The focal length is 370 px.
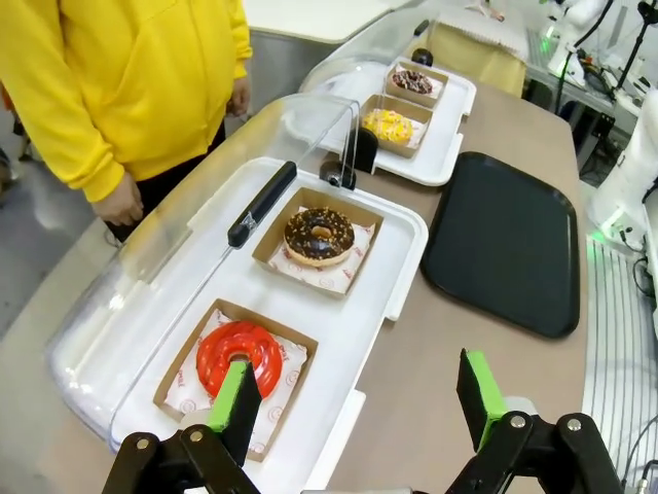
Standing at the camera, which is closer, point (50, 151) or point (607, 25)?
point (50, 151)

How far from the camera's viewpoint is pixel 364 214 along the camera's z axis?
528mm

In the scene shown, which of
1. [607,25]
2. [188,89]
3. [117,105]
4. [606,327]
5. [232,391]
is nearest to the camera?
[232,391]

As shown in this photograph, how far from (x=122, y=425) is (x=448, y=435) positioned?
1.195ft

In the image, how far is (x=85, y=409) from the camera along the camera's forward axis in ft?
0.68

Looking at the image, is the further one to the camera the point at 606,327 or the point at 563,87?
the point at 563,87

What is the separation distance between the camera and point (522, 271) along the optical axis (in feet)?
1.72

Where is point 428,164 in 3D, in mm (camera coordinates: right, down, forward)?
(178, -158, 638)

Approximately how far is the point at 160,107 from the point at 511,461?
0.60 meters

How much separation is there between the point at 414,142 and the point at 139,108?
48.2 cm

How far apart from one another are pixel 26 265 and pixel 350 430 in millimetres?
1828

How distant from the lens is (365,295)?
1.552 feet

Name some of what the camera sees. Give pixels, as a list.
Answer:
- red donut (240, 357)

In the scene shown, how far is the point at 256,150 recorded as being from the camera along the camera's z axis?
14.90 inches

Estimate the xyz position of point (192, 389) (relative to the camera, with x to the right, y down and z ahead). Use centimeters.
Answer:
(-14.6, 14.7, 36.4)

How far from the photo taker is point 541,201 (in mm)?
626

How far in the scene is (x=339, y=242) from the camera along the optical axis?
48.6 cm

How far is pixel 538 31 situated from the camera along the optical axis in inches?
64.06
